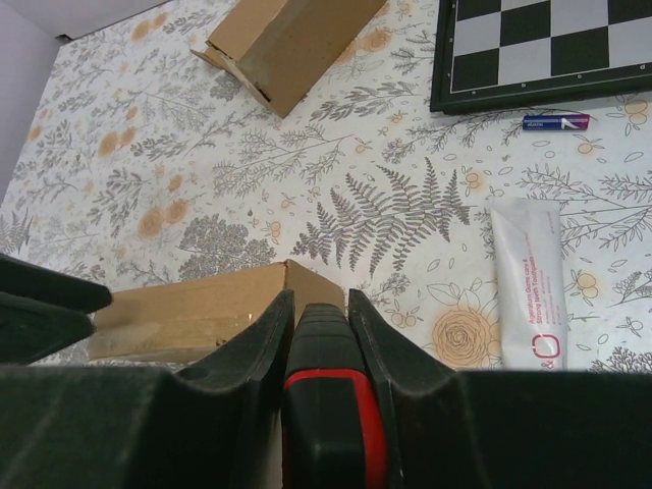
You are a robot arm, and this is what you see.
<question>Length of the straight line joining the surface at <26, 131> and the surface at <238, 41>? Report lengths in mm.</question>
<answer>About 601 mm, straight-line.</answer>
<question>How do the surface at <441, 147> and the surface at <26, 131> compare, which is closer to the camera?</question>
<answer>That would be the surface at <441, 147>.</answer>
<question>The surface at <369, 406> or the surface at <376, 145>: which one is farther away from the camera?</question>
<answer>The surface at <376, 145> is further.</answer>
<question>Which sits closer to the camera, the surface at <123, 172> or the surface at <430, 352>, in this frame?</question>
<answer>It's the surface at <430, 352>.</answer>
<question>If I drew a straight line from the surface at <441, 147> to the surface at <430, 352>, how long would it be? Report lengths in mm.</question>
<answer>Estimated: 167 mm.</answer>
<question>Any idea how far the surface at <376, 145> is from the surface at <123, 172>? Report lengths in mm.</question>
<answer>They're about 352 mm apart.</answer>
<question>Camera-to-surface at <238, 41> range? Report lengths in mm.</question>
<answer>About 345 mm.</answer>
